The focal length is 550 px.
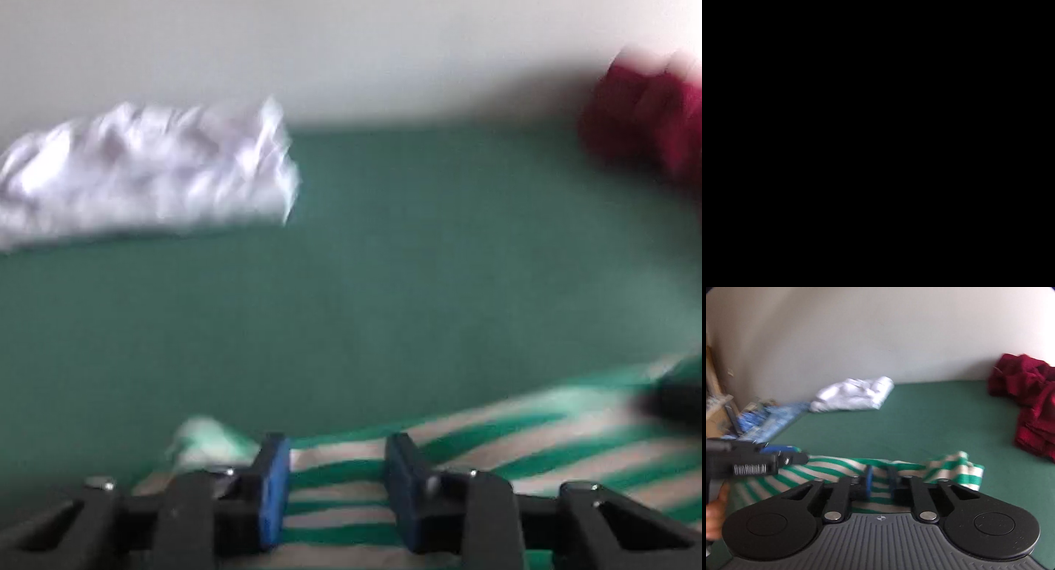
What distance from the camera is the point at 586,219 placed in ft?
1.30

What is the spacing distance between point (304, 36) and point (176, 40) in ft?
0.41

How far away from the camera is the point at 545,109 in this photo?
1.900ft

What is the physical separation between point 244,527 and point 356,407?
157 mm

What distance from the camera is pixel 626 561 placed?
66 mm

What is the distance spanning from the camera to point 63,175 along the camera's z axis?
1.219 feet

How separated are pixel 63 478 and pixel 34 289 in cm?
15.6

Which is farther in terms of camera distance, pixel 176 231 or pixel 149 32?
pixel 149 32

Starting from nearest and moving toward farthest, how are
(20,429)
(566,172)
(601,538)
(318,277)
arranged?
(601,538)
(20,429)
(318,277)
(566,172)

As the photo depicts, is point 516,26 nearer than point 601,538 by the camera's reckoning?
No

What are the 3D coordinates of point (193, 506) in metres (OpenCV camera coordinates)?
(-0.025, 0.035, 0.082)

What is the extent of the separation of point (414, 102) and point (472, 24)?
0.346 ft

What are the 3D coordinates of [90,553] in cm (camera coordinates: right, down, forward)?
(-3.8, 3.8, 6.7)

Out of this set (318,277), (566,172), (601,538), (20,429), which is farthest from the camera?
(566,172)

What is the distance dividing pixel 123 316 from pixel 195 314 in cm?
4.2

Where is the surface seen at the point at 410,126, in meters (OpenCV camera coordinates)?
(0.061, -0.161, 0.546)

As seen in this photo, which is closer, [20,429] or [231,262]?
[20,429]

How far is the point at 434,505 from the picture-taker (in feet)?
0.33

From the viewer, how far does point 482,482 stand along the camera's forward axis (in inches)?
3.85

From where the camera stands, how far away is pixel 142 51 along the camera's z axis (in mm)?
481

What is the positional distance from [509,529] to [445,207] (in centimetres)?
34.2

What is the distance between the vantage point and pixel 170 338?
27.9cm

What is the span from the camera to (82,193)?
362 millimetres
